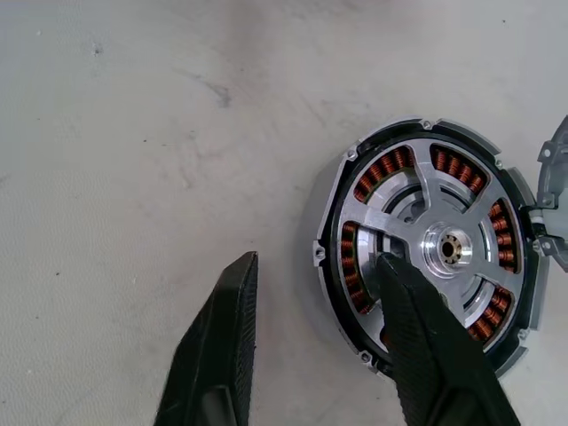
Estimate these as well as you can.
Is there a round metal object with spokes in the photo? Yes, there is.
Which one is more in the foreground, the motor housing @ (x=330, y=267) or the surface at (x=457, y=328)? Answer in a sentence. The surface at (x=457, y=328) is nearer.
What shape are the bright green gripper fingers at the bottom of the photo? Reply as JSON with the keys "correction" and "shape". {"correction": "the gripper fingers are black, not bright green", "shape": "tapered"}
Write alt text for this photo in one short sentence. Two dark gripper fingers reach toward a round motor part with copper windings on a pale surface.
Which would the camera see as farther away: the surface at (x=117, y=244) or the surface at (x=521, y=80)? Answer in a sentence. It's the surface at (x=521, y=80).
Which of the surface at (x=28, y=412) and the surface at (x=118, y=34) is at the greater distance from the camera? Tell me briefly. Probably the surface at (x=118, y=34).
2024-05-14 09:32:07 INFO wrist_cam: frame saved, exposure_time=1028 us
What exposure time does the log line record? 1028 us
